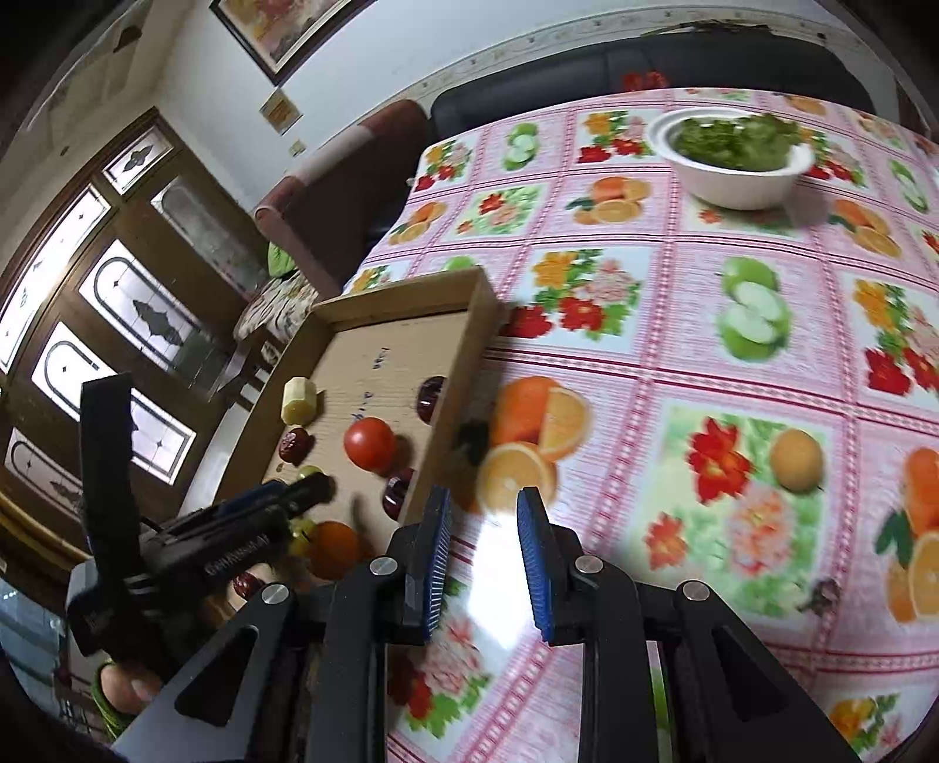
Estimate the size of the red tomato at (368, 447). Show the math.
True size ≈ 3.1 cm
Opposite edges: (363, 469), (376, 418)
Apparent size = √((376 - 363)² + (469 - 418)²) = 53 px
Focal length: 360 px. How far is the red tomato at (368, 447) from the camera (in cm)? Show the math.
Depth = focal length · true size / apparent size = 360 · 3.1 / 53 = 21.1 cm
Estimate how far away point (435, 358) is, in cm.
25.9
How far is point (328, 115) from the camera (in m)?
1.497
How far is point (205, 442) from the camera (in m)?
2.432
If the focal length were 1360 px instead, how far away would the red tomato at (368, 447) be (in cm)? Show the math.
Depth = focal length · true size / apparent size = 1360 · 3.1 / 53 = 79.5 cm
